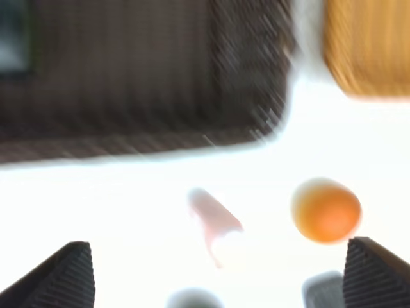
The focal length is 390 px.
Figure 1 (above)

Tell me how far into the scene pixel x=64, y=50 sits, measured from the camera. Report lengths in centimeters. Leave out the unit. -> 33.3
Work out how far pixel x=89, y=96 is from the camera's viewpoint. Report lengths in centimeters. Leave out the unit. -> 33.9
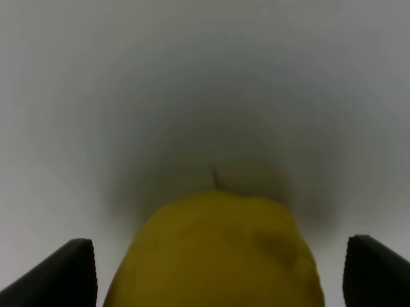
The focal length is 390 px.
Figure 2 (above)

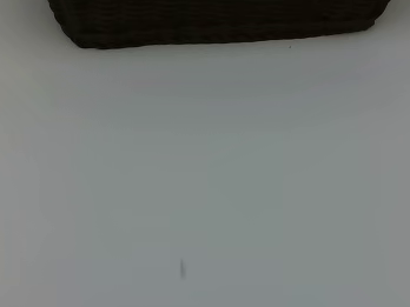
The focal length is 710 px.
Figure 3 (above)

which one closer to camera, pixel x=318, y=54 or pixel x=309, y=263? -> pixel x=309, y=263
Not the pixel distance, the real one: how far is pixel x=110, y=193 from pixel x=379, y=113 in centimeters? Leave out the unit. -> 20.1
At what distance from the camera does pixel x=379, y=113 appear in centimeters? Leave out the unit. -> 51.3
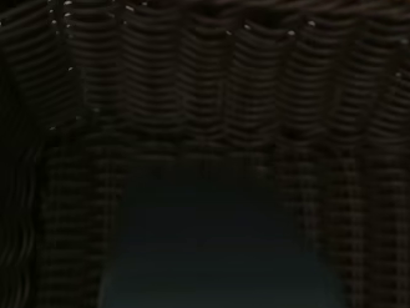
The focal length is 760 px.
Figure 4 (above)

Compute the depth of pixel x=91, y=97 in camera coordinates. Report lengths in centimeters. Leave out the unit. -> 32.0
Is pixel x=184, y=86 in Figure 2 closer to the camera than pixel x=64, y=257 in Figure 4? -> yes
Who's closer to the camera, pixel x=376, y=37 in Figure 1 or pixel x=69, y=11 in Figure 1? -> pixel x=69, y=11 in Figure 1
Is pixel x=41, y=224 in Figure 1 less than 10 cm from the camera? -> no
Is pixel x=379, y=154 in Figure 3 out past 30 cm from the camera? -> yes
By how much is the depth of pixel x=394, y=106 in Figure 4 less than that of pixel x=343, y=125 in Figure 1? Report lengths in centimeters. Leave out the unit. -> 7.1
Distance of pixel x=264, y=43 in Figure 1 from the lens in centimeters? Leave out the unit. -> 31.3
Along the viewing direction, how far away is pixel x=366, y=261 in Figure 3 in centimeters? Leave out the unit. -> 42.6
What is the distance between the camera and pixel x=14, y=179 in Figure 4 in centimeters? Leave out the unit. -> 31.5
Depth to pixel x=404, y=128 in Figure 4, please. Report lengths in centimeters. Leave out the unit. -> 34.1
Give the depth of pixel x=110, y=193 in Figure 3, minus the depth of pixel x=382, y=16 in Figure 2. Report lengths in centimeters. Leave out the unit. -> 35.3
